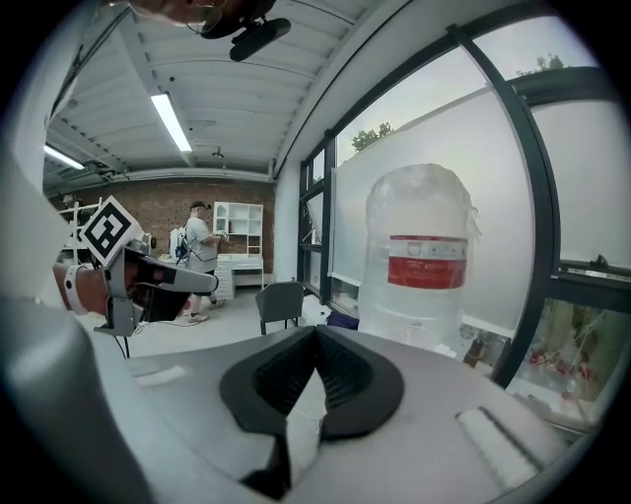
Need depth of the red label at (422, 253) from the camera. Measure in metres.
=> 0.237 m
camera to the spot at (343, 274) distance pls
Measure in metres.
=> 1.536 m
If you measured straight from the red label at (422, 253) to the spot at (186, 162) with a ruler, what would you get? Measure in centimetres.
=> 386.4 cm
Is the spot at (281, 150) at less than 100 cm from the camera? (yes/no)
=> No
